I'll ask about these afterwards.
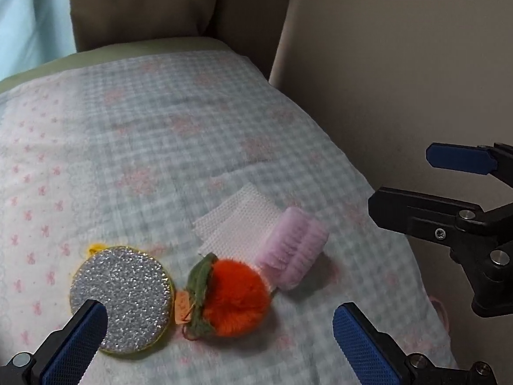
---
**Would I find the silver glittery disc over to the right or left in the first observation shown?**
Left

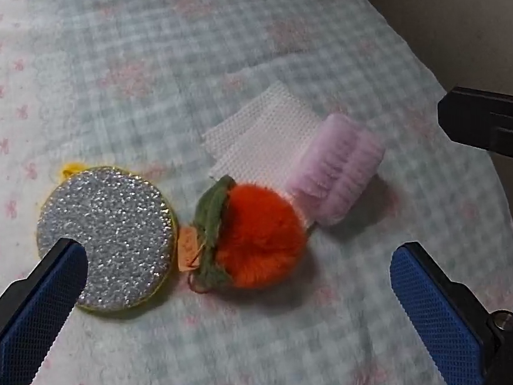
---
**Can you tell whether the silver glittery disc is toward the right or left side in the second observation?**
Left

